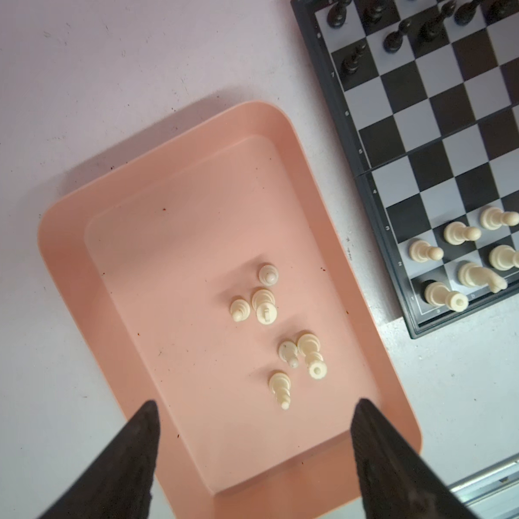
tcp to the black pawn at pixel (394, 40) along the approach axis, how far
Around 181mm.
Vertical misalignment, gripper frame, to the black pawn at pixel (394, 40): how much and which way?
Up: 123mm.
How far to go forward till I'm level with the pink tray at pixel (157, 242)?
Around 153mm.
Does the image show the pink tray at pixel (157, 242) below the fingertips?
No.
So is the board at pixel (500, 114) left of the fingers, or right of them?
Right.
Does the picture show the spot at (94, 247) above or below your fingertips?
Above.
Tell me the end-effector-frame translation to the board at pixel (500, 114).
Right: 184mm / up: 80mm / forward: 170mm.
